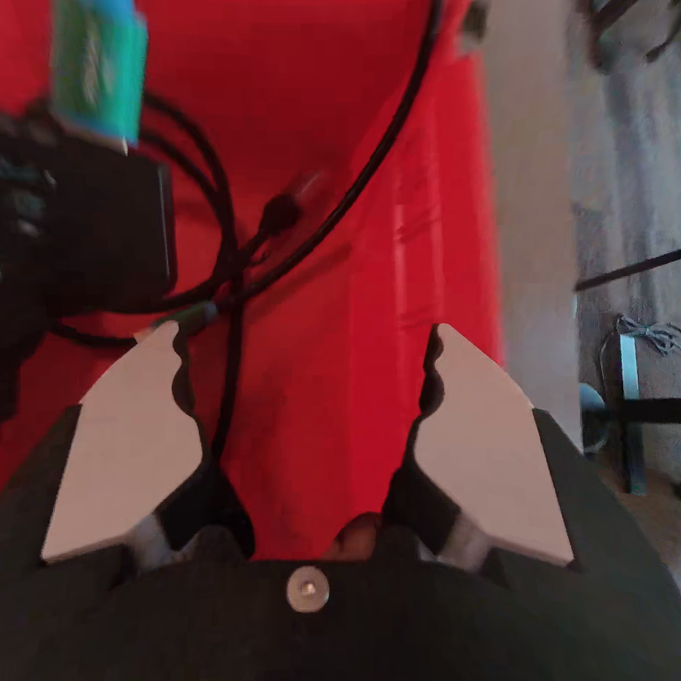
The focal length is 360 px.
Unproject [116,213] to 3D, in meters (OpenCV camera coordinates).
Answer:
(-0.062, -0.035, 0.092)

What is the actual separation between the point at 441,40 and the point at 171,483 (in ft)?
0.703

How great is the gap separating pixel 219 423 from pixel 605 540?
0.168 m

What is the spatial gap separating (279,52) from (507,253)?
218 millimetres

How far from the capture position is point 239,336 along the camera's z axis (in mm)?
201

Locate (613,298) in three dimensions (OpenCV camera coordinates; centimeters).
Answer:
(107.0, -16.3, 153.4)

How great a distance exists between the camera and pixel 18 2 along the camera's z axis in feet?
0.472

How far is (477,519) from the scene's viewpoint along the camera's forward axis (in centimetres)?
6.5

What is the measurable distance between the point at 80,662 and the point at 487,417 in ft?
0.274

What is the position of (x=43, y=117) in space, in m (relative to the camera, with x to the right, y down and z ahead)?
(-0.073, -0.054, 0.080)

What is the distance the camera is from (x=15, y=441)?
0.496 ft

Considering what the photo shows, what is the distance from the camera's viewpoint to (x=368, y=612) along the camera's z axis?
1.88 inches

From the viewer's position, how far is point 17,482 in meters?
0.062

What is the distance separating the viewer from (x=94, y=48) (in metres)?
0.087

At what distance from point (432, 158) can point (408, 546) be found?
0.568 ft

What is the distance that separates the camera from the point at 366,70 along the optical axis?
195 millimetres

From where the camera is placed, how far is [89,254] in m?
0.090
